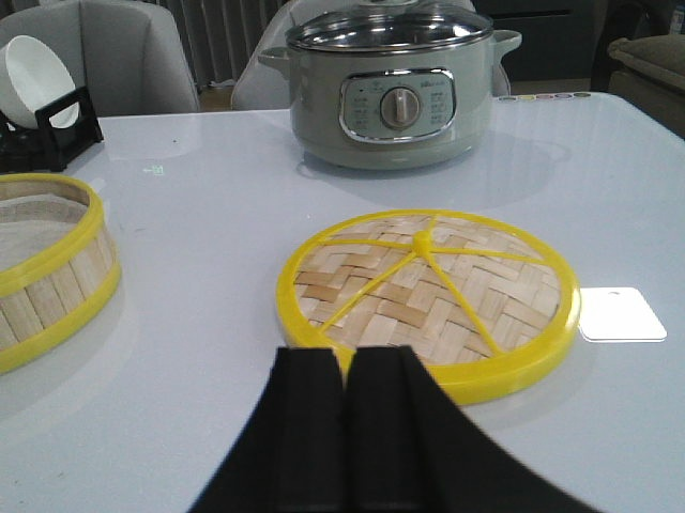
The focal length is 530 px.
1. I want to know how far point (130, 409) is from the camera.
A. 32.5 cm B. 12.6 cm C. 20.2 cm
A
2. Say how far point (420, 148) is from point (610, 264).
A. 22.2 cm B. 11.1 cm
A
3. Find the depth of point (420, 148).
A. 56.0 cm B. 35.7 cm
A
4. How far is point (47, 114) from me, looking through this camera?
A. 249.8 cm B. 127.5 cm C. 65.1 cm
C
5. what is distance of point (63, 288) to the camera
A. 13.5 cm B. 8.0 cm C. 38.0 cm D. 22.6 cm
C
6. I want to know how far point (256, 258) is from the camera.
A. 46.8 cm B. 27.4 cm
A
